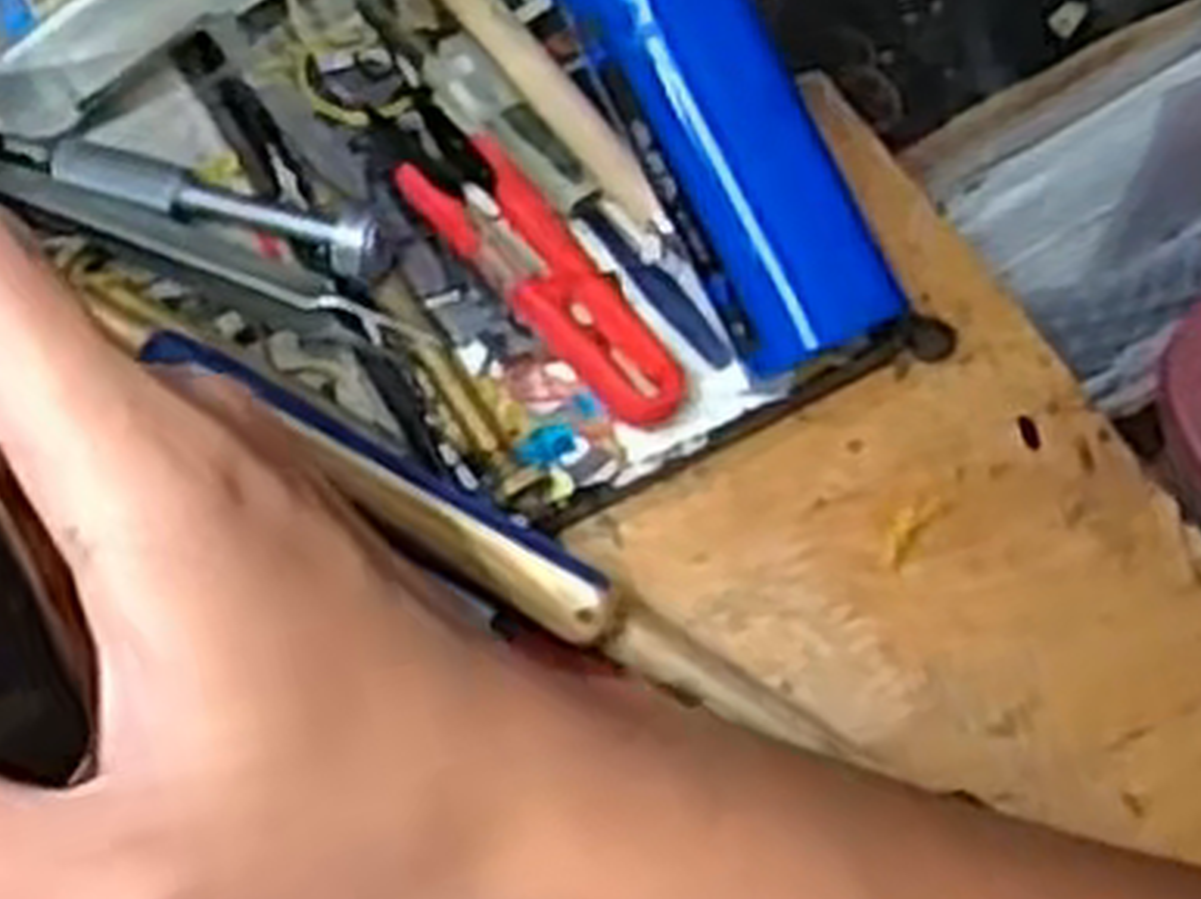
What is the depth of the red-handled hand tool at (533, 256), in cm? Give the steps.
Edge pixels: (379, 119), (668, 425)
True size across the view ≈ 9.6 cm
Size in the image = sqrt((668 - 379)^2 + (425 - 119)^2) = 421 px
Focal length ≈ 2030 px
Distance = focal length * true size / size in the image = 2030 * 9.6 / 421 = 46.3 cm
